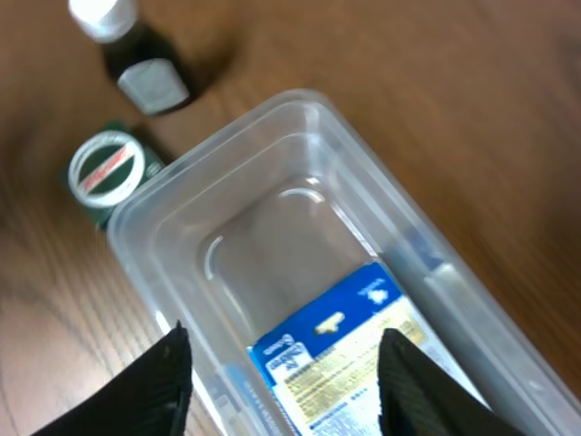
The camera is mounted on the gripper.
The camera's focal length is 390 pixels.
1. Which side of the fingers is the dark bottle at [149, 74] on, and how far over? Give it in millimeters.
left by 93 millimeters
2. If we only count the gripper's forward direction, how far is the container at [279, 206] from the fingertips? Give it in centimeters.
20.0 centimeters
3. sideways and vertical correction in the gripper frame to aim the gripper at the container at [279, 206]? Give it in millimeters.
left by 5 millimeters; down by 45 millimeters
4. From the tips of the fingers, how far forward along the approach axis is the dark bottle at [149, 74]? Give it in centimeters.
20.9 centimeters
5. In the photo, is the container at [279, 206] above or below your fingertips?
above
